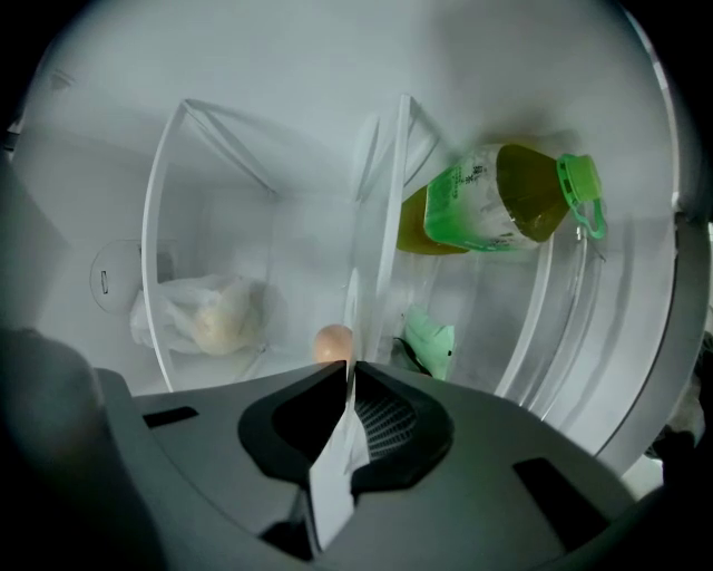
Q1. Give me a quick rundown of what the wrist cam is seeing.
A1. The gripper is pointing into a white, fridge-like interior with clear compartments. A big bottle of yellow-green liquid lies on the right, with a pale green item below it. On the left there's a translucent plastic bag with something pale in it, and a small round orange-brown object sits near the gripper.

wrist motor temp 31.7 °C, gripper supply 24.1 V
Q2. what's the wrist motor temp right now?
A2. 31.7 °C

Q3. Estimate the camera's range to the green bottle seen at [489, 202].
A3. 10.1 cm.

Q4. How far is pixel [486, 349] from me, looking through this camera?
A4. 33.1 cm.

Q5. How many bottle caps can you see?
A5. There is one bottle cap.

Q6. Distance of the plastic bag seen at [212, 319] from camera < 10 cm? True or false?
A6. False.

